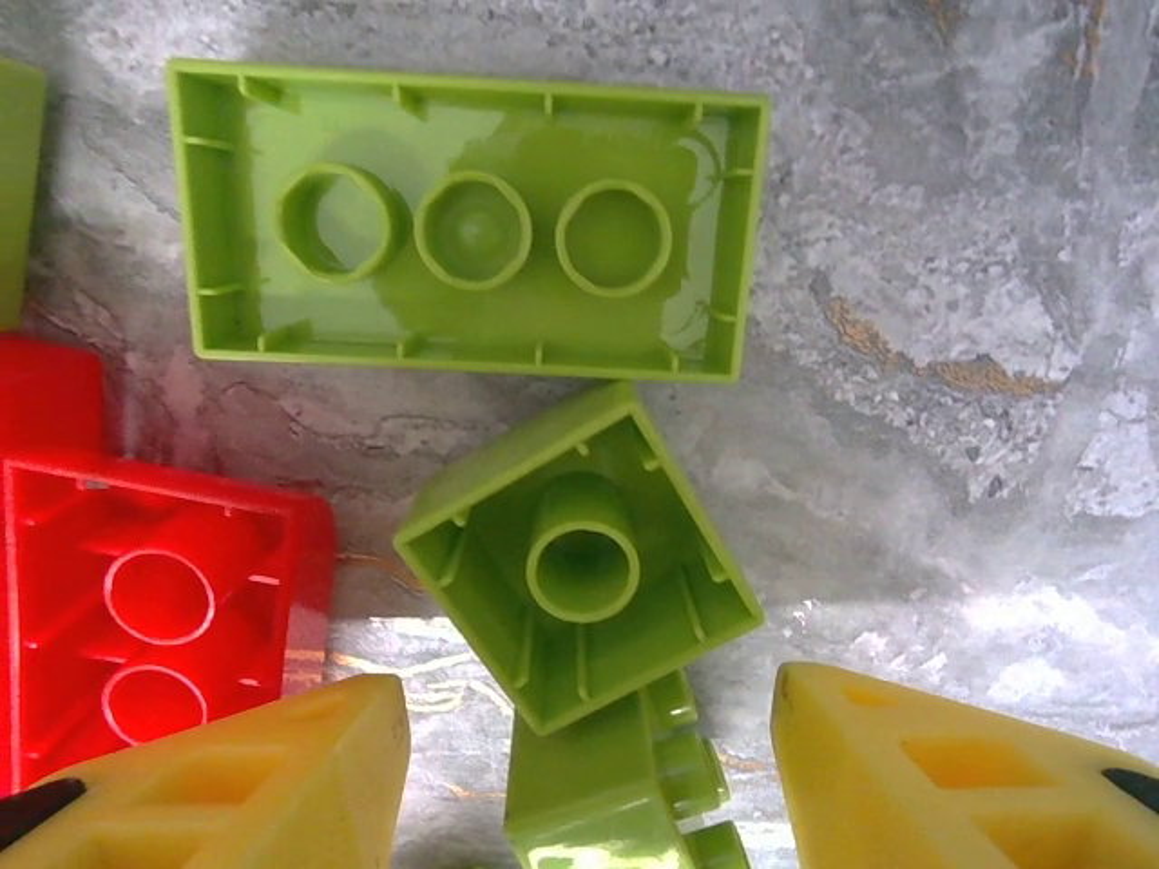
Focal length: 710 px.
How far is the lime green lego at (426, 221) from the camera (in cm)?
7.8
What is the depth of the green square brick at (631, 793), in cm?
8.9
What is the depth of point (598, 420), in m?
0.078
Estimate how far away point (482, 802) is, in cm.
11.9
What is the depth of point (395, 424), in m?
0.099
